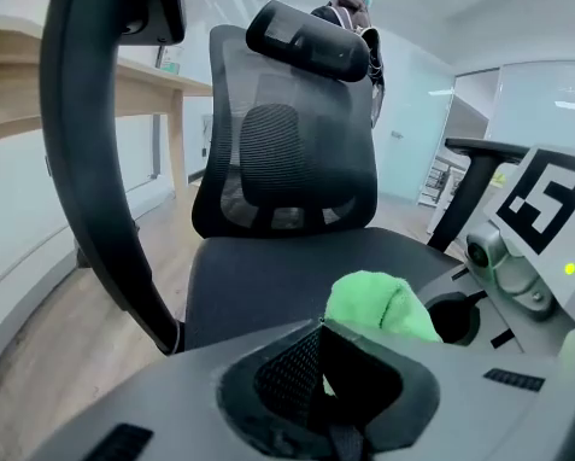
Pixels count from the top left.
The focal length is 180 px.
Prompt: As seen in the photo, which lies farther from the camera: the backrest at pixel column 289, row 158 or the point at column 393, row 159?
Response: point at column 393, row 159

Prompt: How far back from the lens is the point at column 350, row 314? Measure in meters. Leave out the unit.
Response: 0.09

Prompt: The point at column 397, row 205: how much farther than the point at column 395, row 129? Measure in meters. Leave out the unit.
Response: 0.34

